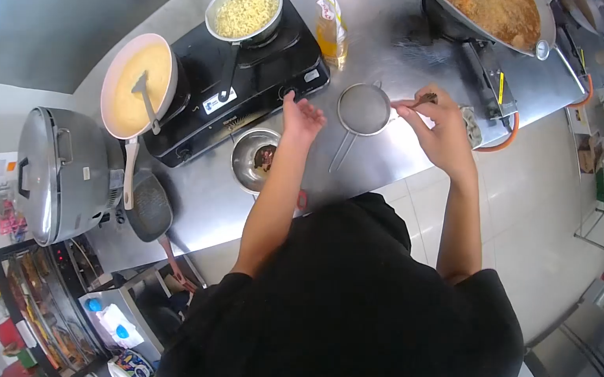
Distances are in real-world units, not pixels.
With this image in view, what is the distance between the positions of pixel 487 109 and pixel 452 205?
1.759ft

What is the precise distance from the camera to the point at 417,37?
1.957ft

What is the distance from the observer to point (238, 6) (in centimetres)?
47.7

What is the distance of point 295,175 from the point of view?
46.5 cm

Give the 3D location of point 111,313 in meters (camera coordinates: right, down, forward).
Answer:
(-1.117, 0.761, 0.953)

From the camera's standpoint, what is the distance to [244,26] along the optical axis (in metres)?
0.478

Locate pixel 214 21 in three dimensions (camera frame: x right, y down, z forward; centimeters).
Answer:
(-22.6, -43.5, 48.8)

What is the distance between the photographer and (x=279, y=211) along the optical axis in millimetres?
451

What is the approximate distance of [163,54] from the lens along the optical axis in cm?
51.1

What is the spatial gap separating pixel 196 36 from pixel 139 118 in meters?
0.303

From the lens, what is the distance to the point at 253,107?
29.60 inches

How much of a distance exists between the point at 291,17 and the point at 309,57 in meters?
0.142

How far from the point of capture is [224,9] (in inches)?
18.94

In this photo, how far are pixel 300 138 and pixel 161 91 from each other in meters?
0.418

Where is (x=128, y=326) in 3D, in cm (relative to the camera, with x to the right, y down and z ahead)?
(-95.7, 78.8, 92.5)

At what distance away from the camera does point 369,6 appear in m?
0.751
